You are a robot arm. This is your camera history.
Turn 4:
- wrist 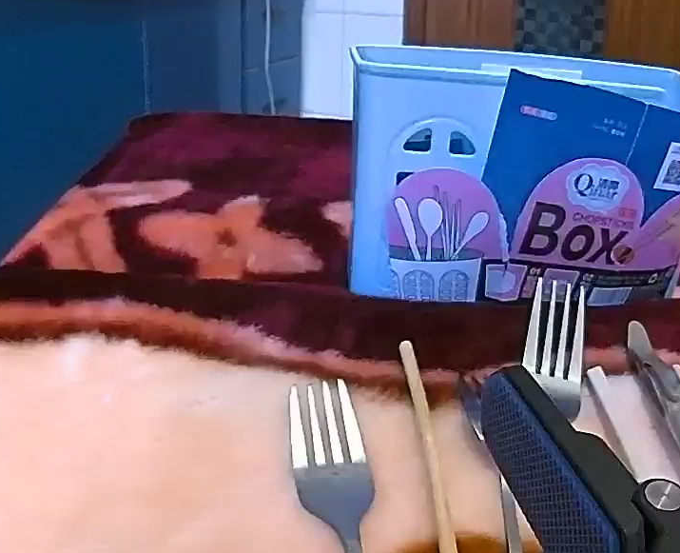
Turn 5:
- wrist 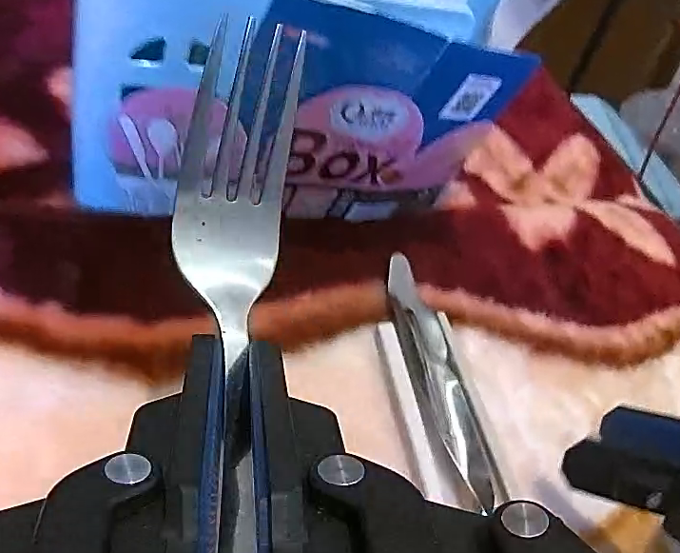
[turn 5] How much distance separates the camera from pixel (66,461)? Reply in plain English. Roughly 15.5 centimeters.
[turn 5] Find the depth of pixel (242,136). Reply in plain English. 13.6 centimeters or so.
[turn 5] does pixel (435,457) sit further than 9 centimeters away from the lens Yes
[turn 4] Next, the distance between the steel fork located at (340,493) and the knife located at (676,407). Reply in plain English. About 13.6 centimeters.
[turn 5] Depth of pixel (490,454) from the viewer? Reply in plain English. It's about 20.5 centimeters away.
